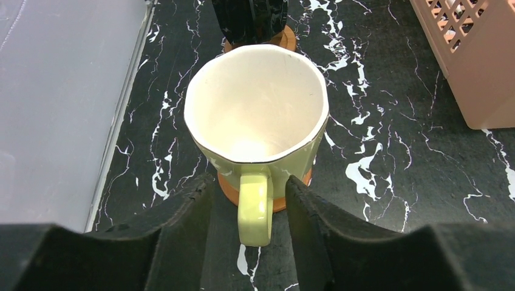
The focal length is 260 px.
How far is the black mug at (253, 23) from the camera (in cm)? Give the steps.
True size ≈ 7.2 cm
Endpoints: (218, 23), (285, 23)
Size in the image = 285 - 218 = 67 px
Distance from the camera = focal length · true size / size in the image = 260 · 7.2 / 67 = 27.9 cm
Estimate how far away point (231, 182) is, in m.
0.163
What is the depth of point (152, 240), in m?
0.060
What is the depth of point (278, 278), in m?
0.212
